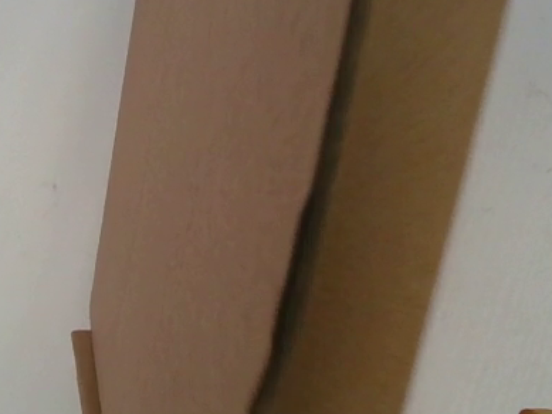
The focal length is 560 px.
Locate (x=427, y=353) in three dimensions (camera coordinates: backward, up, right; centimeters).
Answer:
(-22.9, -6.0, 6.1)

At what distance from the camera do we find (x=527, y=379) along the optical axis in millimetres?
214

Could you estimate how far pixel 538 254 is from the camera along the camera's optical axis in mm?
223

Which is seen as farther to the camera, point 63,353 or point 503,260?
point 63,353

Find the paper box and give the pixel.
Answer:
[246,175]

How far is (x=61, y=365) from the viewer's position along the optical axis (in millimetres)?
295

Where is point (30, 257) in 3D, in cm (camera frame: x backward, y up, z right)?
(-32.1, -3.0, -14.8)

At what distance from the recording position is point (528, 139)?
23.4cm

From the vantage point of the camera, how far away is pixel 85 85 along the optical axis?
33.5 cm

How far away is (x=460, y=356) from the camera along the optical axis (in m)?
0.22

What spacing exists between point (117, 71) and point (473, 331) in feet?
0.78

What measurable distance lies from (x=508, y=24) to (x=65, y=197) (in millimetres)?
245

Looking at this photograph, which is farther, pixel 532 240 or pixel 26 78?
pixel 26 78

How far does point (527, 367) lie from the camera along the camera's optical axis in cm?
21.5

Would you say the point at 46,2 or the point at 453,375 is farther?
the point at 46,2

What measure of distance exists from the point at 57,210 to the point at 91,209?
2.6cm

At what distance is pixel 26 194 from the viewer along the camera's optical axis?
33.4 cm

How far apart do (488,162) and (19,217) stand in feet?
0.87
